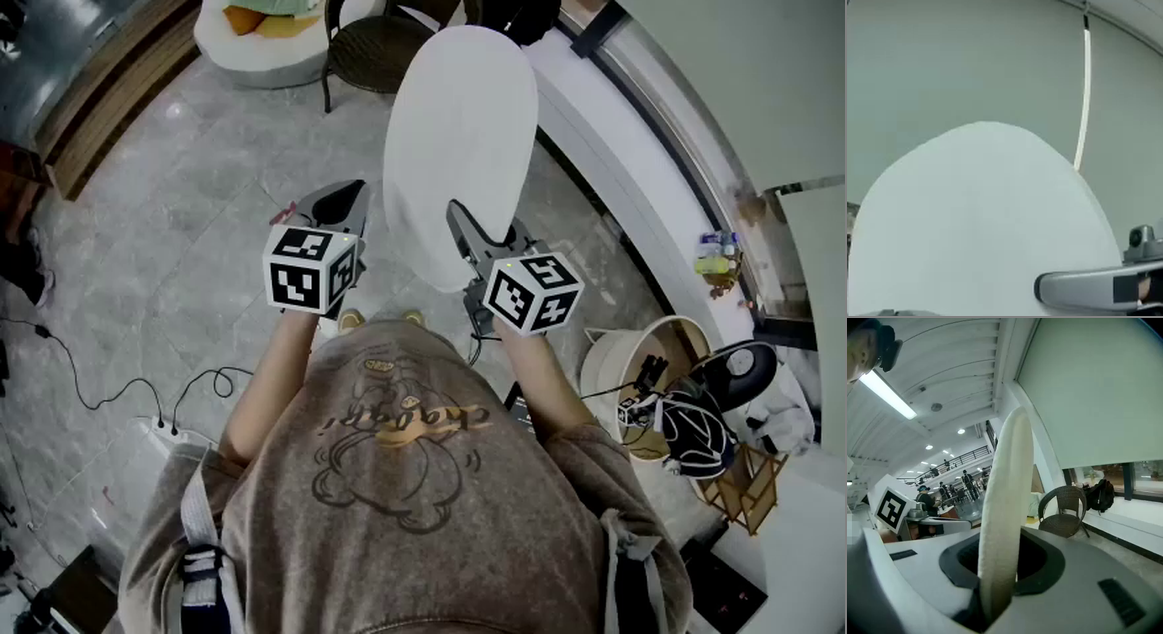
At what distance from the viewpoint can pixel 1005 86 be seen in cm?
140.0

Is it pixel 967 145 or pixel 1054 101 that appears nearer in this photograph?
pixel 967 145

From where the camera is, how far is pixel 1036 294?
0.496 ft

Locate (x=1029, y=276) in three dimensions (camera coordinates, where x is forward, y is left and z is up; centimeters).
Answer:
(15.6, -2.6, -9.0)

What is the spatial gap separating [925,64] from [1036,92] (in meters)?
0.716

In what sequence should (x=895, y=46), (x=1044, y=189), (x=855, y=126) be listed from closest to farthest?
(x=1044, y=189), (x=855, y=126), (x=895, y=46)

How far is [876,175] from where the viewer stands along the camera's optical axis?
108.1cm

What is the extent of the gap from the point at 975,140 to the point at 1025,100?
4.184 ft

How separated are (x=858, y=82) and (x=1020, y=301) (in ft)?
5.030

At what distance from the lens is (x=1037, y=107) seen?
4.702 feet

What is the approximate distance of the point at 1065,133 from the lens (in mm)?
1451

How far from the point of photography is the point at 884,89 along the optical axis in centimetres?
119.0

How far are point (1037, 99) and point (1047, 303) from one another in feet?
4.574

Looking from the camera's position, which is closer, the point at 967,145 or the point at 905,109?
the point at 967,145

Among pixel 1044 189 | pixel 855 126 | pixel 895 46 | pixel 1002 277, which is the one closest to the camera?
pixel 1002 277

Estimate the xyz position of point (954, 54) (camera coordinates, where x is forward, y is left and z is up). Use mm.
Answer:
(1353, 277, 693)

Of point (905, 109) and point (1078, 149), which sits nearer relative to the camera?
point (905, 109)

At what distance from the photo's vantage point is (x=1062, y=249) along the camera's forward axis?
174mm

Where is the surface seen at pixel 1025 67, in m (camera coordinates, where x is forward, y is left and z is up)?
(1.465, -0.160, 0.587)

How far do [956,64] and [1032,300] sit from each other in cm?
142.3

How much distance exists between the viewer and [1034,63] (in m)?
1.491

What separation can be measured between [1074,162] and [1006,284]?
4.501 feet

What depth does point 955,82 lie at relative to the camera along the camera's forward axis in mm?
1316
